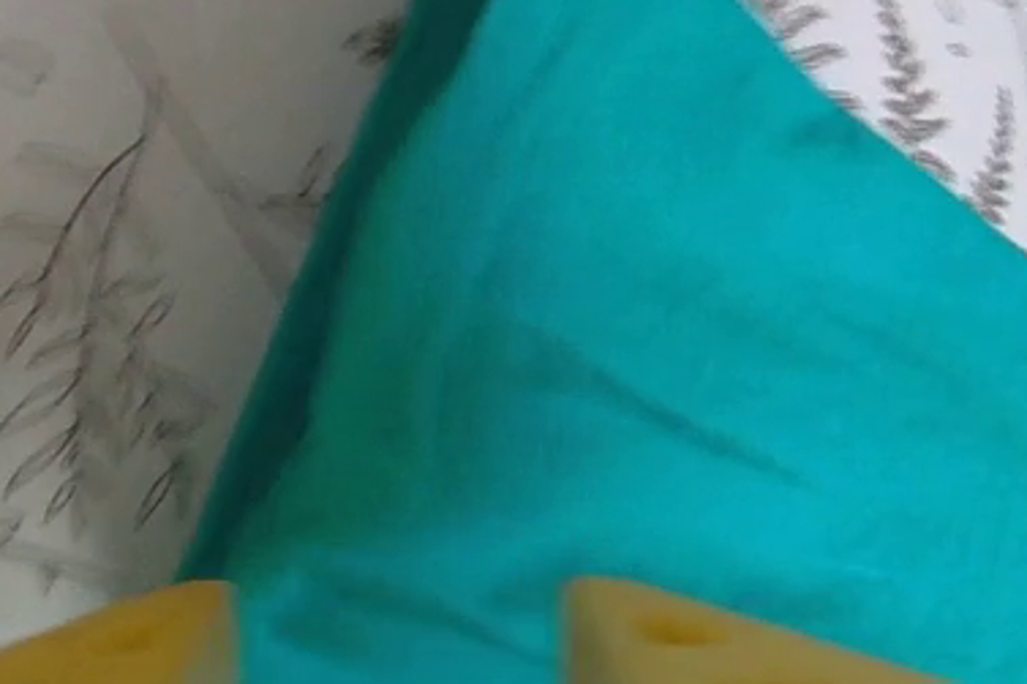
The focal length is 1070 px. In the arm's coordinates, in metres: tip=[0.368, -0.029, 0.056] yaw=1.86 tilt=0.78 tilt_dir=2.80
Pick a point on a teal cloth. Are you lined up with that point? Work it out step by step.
Teal cloth: at (633, 317)
Where the gripper would land if lowered vertically: (262, 578)
Offset right in the picture ≈ 0.054 m
Offset up in the picture ≈ 0.030 m
Picture right, in the arm's axes = (cos(yaw), sin(yaw)) = (cos(1.86), sin(1.86)) = (-0.285, 0.958)
Picture up, in the arm's axes = (-sin(yaw), cos(yaw)) = (-0.958, -0.285)
Move = offset right * picture right + offset up * picture up = 0.054 * (-0.285, 0.958) + 0.030 * (-0.958, -0.285) = (-0.044, 0.043) m
New position = tip + move = (0.368, -0.029) + (-0.044, 0.043) = (0.324, 0.014) m
Length of the move = sqrt((-0.044)^2 + 0.043^2) = 0.062 m
Lined up (within 0.02 m)? 0.062 >= 0.02, so no
